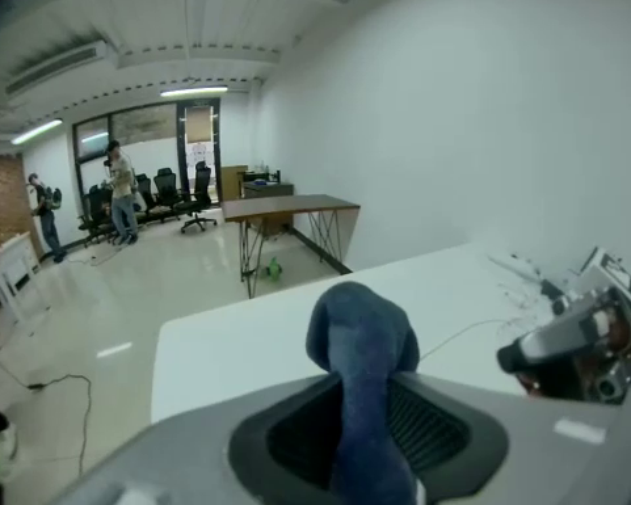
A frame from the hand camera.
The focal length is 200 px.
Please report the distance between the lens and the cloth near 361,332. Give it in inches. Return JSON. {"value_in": 3.4}
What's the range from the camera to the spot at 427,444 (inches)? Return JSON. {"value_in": 2.1}
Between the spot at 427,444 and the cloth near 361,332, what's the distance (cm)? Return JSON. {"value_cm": 6.0}
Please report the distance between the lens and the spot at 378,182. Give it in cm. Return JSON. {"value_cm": 135.0}
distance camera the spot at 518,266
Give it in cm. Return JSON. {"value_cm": 52.2}
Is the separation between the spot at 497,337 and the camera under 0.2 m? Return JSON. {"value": false}
